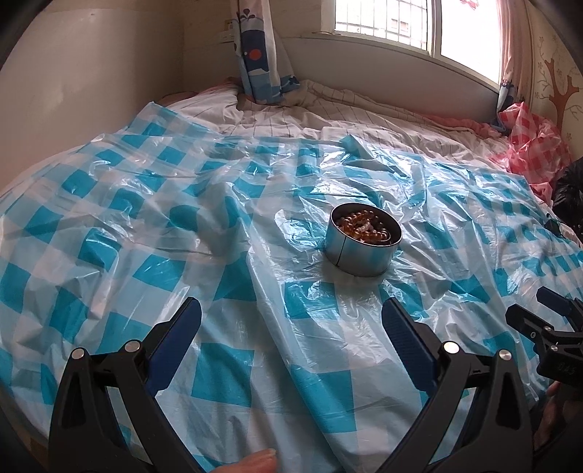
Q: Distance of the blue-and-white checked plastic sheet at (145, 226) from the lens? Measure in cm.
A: 29.6 cm
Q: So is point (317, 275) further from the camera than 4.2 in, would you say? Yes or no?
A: Yes
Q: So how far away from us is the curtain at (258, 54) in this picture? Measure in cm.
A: 72.0 cm
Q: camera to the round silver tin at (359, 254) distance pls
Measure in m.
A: 0.252 m
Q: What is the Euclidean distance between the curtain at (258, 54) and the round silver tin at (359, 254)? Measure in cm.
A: 95.1 cm
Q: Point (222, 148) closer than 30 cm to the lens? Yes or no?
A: No
